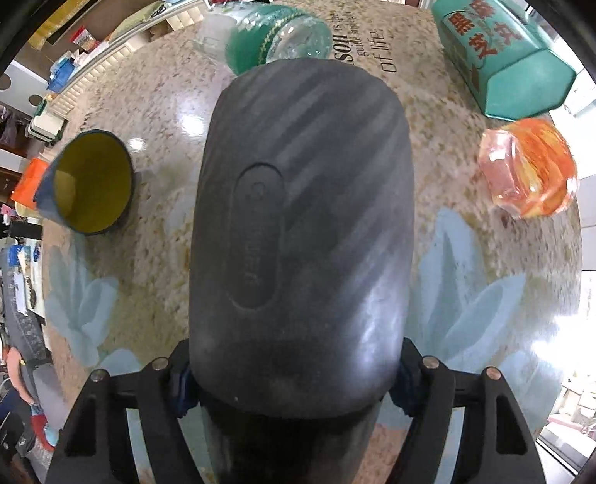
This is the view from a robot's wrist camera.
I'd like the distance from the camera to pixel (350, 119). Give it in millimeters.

Approx. 69 millimeters

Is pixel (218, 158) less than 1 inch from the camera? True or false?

False

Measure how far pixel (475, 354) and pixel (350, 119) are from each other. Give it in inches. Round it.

Approx. 8 inches

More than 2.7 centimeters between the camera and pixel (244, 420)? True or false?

True

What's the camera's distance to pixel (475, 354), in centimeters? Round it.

Approx. 15 centimeters

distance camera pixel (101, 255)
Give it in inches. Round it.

Approx. 8 inches

